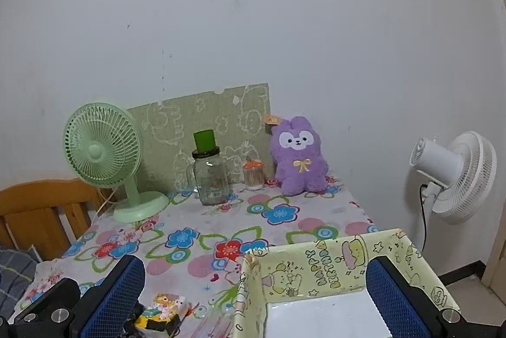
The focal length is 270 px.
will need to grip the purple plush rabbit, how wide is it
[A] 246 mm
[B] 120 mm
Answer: [B]
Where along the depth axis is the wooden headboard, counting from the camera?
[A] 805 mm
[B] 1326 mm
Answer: [A]
